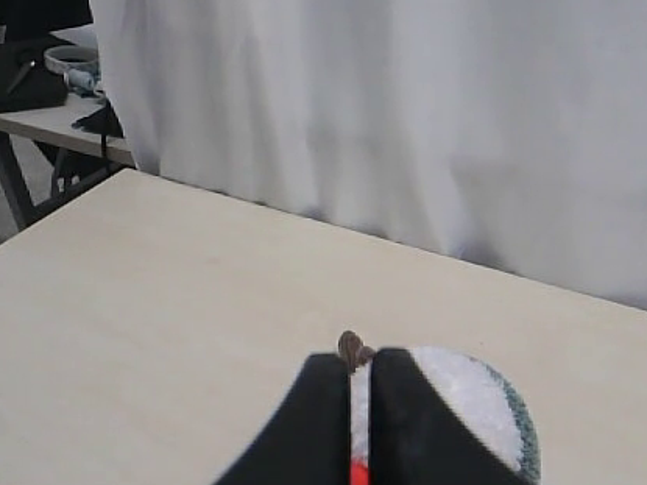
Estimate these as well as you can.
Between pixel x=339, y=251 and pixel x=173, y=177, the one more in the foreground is pixel x=339, y=251.
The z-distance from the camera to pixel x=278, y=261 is 0.850 m.
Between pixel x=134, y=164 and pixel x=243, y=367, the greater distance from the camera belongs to pixel x=134, y=164.
